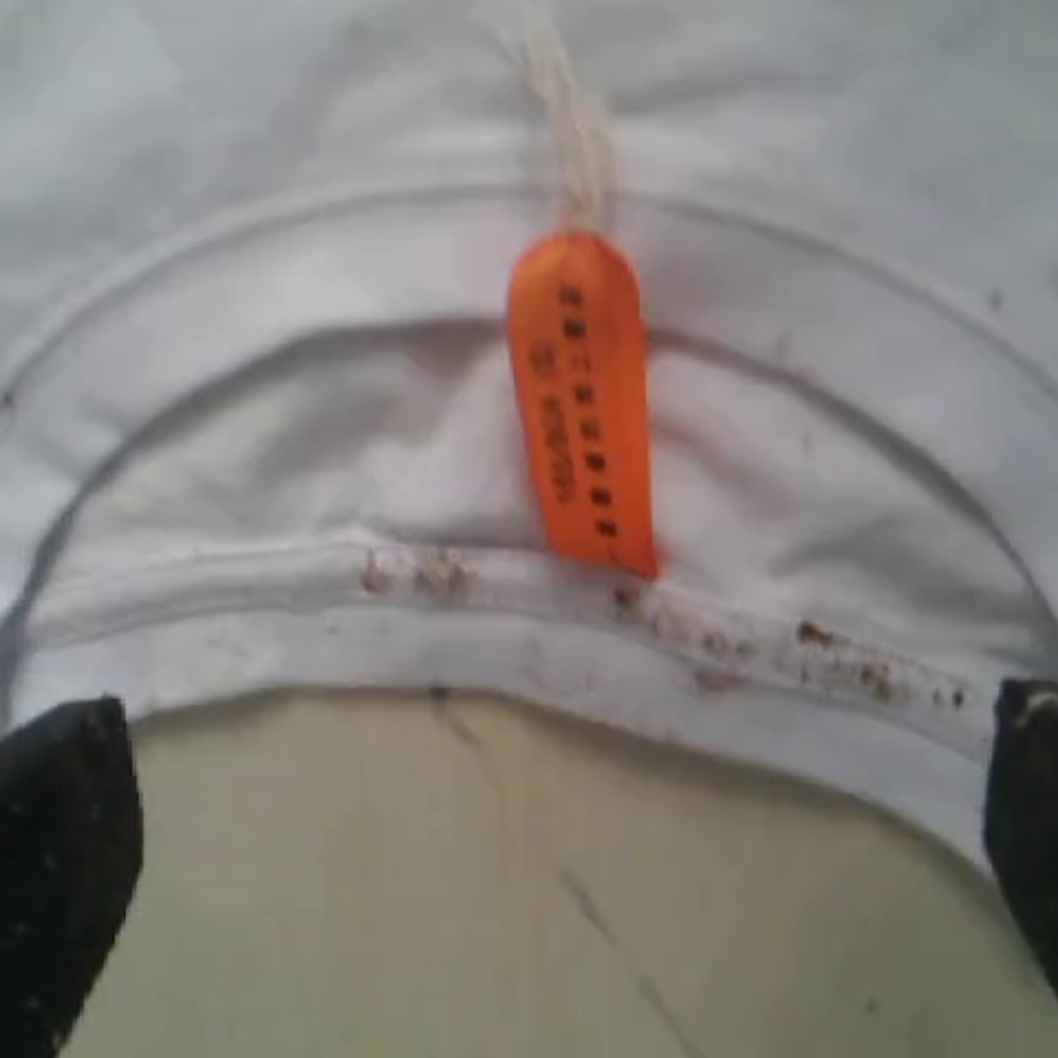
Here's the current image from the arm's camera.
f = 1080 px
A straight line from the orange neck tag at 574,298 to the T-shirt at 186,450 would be 0.07 meters long.
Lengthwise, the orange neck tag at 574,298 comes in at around 0.04 meters.
